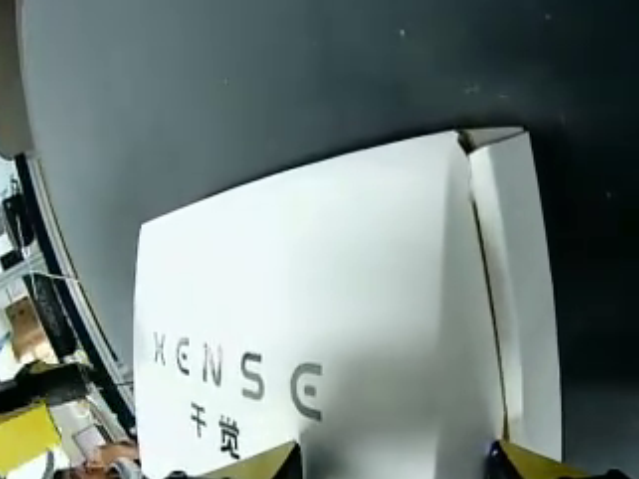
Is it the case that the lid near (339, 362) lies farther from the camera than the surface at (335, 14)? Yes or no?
No.
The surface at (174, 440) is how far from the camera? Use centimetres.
18.8
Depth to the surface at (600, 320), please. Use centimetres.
10.7
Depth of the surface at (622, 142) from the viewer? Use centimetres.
8.9
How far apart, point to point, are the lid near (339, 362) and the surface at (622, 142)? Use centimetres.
10.0
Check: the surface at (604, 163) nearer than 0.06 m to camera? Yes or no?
No.
